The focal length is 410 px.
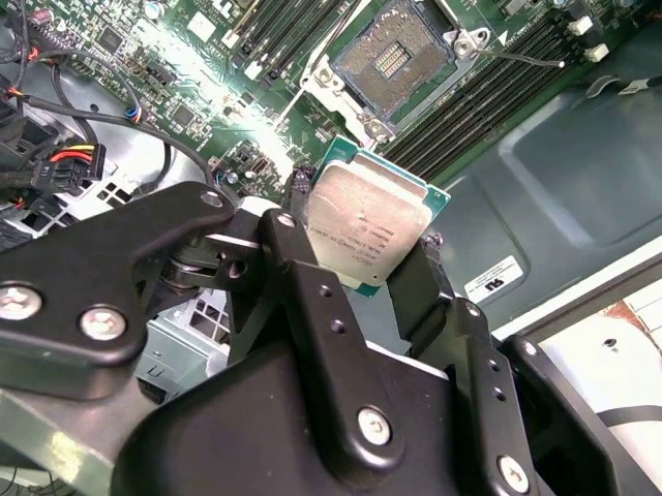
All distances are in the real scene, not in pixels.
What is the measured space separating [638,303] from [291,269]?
44.5 cm

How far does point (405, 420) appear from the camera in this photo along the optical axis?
0.076 meters

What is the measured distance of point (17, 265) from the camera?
63 millimetres

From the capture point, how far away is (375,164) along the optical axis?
143 mm

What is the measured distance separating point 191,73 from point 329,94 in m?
0.088

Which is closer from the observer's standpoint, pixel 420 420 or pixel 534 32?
pixel 420 420

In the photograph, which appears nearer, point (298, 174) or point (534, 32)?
point (298, 174)

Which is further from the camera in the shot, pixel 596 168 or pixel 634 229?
pixel 596 168

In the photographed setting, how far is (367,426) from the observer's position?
6.2 centimetres

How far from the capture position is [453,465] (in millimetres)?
72

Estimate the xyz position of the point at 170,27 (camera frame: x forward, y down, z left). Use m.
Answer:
(0.243, -0.131, 0.096)

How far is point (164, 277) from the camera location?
0.102m

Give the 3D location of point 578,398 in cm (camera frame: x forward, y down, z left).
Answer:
(10.3, 3.9, -6.3)

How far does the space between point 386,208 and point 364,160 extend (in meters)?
0.018

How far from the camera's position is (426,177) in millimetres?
293

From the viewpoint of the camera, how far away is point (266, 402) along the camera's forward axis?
66 millimetres
